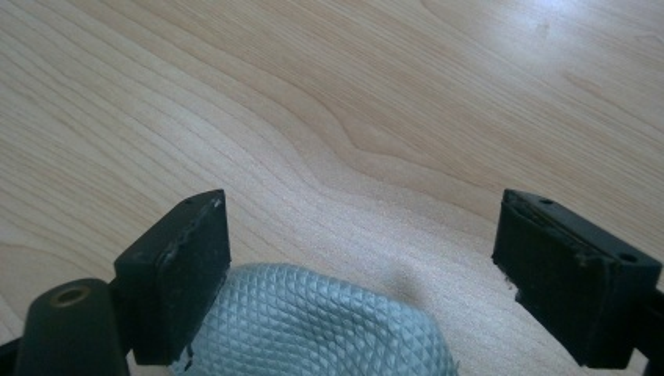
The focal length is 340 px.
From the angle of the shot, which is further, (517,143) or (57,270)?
(517,143)

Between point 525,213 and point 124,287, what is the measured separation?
88mm

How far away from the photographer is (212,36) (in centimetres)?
18.2

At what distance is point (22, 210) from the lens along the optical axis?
5.46 inches

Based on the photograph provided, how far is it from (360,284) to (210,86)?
11.9 cm

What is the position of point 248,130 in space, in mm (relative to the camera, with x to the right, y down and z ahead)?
(-39, -27, 160)

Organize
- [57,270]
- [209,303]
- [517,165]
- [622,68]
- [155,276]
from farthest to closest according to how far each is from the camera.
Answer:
[622,68] > [517,165] > [57,270] > [209,303] > [155,276]

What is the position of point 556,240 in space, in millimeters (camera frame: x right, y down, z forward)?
(47, 11, 71)

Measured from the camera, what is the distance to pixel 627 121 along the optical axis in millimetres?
177

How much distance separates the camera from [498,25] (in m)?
0.200

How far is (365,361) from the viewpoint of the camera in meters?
0.088

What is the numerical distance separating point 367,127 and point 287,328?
0.102 metres

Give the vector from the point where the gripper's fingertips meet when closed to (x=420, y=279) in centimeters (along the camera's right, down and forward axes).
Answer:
(2.7, 3.1, 2.5)

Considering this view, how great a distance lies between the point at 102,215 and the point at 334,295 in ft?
0.353

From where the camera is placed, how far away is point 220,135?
6.23 inches

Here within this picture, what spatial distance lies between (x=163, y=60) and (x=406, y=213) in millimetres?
144

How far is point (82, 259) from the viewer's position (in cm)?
13.3

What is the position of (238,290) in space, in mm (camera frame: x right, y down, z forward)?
(-23, 26, 85)

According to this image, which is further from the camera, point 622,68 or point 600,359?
point 622,68

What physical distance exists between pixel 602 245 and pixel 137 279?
0.088 metres

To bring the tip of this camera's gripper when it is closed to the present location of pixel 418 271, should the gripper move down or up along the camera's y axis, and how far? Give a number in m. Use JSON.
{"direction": "down", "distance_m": 0.028}

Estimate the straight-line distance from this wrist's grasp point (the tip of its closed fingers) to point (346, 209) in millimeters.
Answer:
35

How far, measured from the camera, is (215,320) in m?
0.083

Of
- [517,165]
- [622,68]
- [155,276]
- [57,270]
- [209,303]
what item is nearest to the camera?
[155,276]

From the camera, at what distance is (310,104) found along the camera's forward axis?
0.553ft

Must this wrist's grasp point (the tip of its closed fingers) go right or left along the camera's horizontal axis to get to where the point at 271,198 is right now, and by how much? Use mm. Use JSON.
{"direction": "left", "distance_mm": 35}
